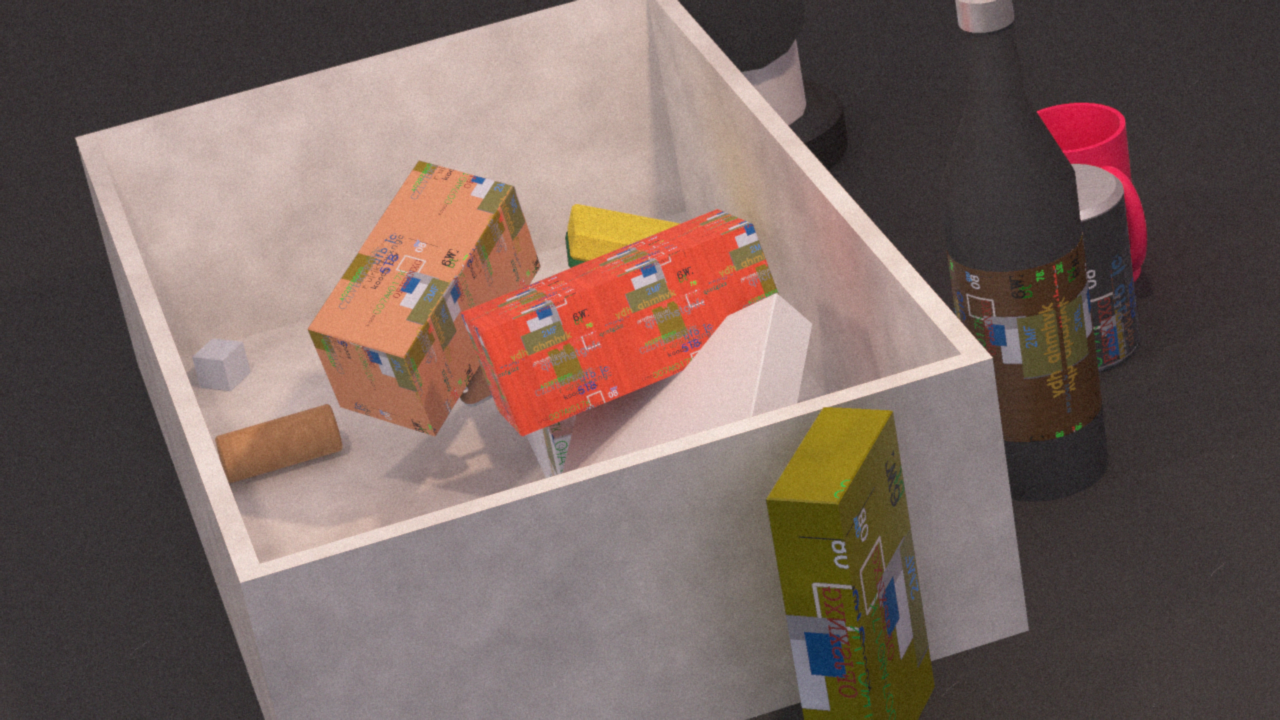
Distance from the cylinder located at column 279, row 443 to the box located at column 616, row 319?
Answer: 0.32 meters
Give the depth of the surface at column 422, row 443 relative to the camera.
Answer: 2.07 meters
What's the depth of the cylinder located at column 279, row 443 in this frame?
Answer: 2.06 meters
